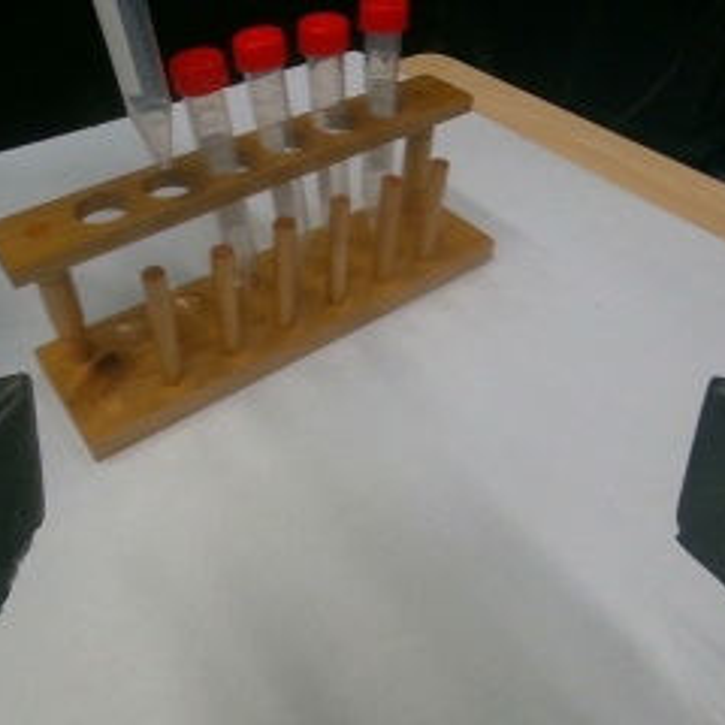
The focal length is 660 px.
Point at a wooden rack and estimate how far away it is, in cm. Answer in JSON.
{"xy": [140, 367], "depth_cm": 30.0}
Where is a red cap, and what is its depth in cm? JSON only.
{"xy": [327, 40], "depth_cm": 27.5}
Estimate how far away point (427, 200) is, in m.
0.327
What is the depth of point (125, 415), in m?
0.281
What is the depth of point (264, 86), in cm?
27.5
